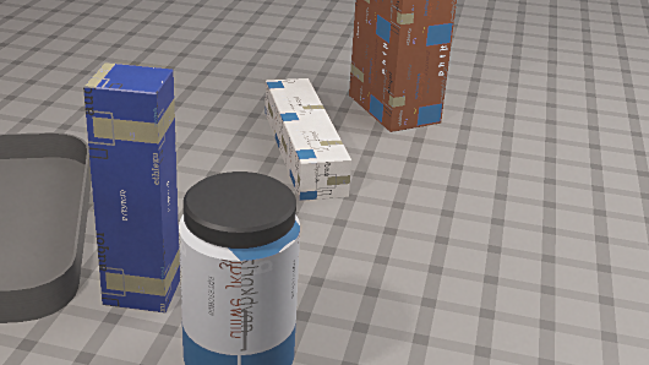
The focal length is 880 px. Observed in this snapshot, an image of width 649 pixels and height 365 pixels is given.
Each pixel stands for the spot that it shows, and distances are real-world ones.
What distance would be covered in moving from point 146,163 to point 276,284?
12.4 centimetres

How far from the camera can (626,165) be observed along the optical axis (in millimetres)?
886

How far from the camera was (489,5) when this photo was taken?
1288mm

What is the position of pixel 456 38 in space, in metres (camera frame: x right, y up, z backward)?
(0.173, 0.190, -1.167)

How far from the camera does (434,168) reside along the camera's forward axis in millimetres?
862

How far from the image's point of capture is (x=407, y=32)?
0.870 meters

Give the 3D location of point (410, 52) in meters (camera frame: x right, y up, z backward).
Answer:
(0.086, 0.130, -0.883)

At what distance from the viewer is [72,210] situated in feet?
2.490

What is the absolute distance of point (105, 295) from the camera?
65.0 centimetres

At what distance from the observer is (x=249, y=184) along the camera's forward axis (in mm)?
564

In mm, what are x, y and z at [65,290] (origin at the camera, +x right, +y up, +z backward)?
(-190, -80, -647)

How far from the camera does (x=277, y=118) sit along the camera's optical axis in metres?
0.875

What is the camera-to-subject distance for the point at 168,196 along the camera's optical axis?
0.621 metres
